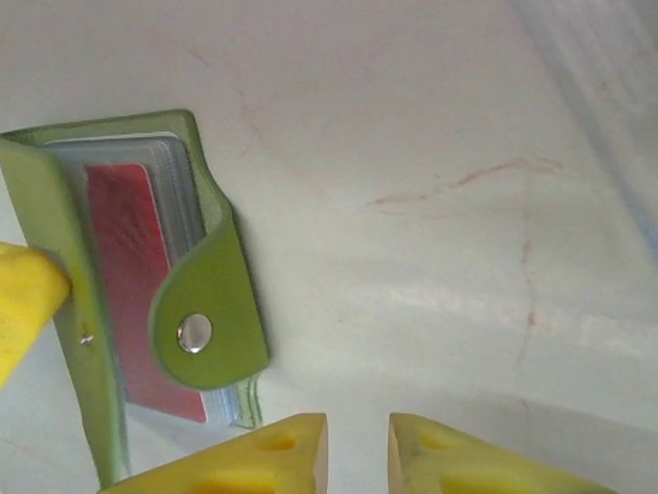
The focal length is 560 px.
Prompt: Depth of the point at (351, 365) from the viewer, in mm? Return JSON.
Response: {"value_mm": 156}

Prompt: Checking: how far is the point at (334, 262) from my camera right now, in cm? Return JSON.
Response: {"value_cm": 14.7}

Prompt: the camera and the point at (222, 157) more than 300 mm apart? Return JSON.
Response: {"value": false}

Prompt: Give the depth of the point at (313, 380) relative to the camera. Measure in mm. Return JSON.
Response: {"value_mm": 167}

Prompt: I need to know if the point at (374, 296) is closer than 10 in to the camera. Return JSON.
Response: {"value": true}

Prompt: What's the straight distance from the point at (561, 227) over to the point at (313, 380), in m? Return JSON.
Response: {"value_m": 0.087}

